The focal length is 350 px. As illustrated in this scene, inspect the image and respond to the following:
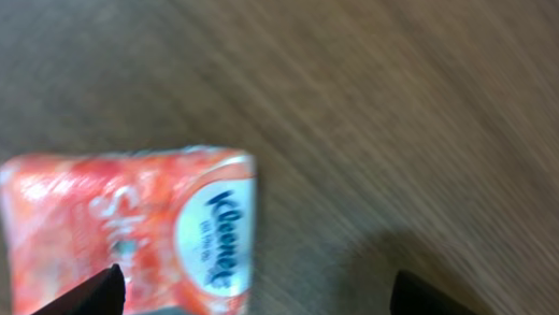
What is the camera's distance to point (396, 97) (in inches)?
5.60

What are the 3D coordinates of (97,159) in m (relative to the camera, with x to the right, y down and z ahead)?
(-0.063, 0.001, 0.116)

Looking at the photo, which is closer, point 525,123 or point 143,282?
point 143,282

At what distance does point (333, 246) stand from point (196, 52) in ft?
0.308

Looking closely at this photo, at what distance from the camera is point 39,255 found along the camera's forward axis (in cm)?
11.2

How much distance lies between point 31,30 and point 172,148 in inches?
2.35

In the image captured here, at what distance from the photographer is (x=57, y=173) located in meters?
0.110

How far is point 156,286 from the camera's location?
11.9cm

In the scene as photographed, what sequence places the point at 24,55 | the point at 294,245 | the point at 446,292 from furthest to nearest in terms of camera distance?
the point at 446,292 → the point at 294,245 → the point at 24,55

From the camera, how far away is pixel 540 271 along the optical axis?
17.3 centimetres

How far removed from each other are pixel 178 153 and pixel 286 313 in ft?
0.266

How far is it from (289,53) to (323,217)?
66 mm

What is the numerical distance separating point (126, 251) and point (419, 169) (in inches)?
4.68

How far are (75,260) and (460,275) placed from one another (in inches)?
6.31

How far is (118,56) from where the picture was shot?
0.116m

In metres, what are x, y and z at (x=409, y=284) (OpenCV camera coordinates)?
(0.032, 0.031, 0.087)

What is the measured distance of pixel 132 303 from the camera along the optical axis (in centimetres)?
11.9

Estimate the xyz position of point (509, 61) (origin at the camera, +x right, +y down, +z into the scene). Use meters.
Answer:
(0.096, -0.040, 0.152)

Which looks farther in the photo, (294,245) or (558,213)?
(558,213)

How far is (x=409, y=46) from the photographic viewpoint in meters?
0.140

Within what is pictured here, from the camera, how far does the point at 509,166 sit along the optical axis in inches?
6.29

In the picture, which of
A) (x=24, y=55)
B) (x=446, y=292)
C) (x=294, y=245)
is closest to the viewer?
(x=24, y=55)

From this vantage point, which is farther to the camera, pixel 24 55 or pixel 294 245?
pixel 294 245
